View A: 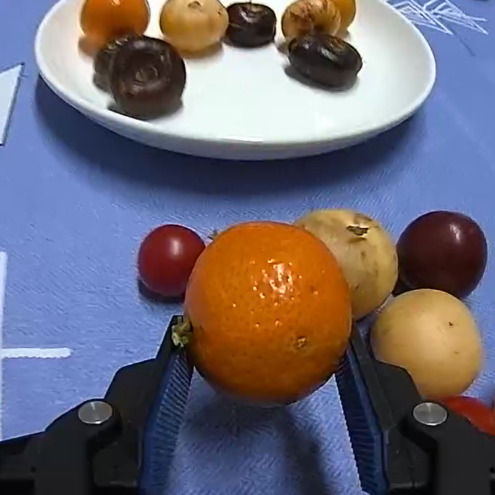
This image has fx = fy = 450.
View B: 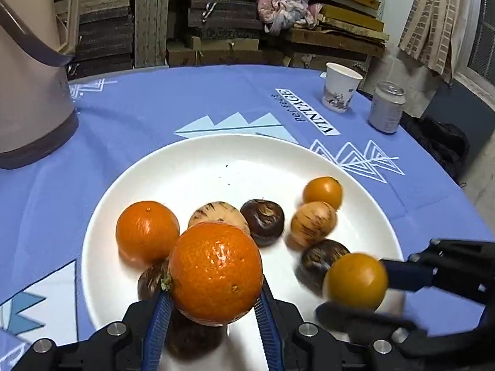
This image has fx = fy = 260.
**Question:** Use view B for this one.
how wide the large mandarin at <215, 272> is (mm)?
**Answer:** Probably around 39 millimetres.

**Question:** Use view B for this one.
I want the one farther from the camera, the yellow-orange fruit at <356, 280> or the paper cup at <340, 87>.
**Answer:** The paper cup is further away.

